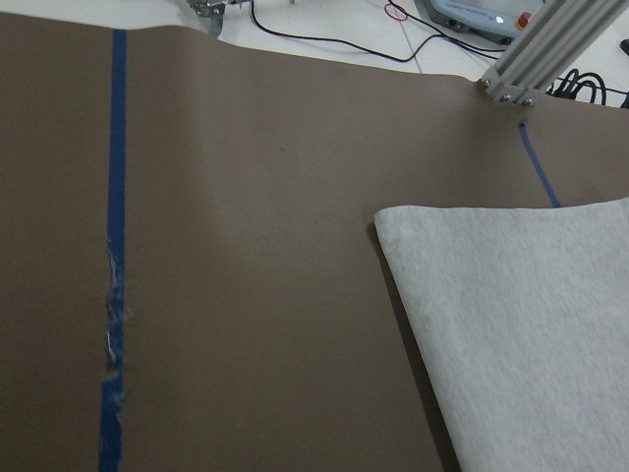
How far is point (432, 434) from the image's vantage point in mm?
283

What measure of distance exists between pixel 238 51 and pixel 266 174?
133 millimetres

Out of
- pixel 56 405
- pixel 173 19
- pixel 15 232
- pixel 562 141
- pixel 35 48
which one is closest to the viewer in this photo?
pixel 56 405

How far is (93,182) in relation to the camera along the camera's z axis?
29.4cm

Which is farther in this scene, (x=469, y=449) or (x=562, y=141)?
(x=562, y=141)

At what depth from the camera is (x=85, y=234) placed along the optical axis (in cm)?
27.5

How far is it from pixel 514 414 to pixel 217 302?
211mm

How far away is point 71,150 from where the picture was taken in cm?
30.0

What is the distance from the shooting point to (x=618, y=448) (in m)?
0.320

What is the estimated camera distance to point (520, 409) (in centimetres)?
31.0

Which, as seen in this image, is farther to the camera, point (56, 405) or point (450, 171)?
point (450, 171)

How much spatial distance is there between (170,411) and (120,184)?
0.488 feet

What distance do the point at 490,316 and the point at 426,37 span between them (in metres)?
0.532

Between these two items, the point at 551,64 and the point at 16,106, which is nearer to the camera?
the point at 16,106

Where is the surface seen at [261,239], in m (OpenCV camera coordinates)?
(-0.036, 0.000, 0.314)

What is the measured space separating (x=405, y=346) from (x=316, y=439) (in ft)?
0.286

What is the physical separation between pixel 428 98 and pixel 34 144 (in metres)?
0.346

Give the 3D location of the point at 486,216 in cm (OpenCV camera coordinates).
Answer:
(14.8, -1.9, 39.6)

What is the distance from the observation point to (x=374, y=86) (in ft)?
1.446

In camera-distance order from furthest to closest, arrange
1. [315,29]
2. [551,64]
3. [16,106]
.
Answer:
[315,29]
[551,64]
[16,106]

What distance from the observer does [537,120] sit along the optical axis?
50.2cm

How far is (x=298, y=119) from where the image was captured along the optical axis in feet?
1.258

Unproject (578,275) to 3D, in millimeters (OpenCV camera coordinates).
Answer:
(230, 32, 398)
